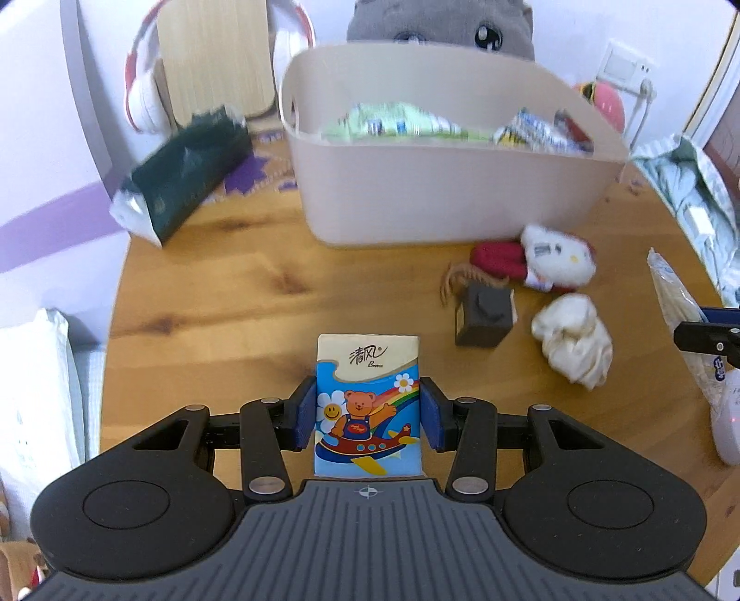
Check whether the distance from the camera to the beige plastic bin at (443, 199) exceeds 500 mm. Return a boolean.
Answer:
false
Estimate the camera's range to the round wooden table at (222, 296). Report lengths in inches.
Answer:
Its depth is about 10.4 in.
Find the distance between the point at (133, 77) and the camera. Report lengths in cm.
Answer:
I'd say 28.0 cm.
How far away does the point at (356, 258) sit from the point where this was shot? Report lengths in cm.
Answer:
I'd say 28.7 cm.
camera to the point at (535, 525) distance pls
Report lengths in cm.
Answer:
It's roughly 4.6 cm from the lens.
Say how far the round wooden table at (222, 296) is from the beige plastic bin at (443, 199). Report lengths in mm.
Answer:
Around 188 mm.
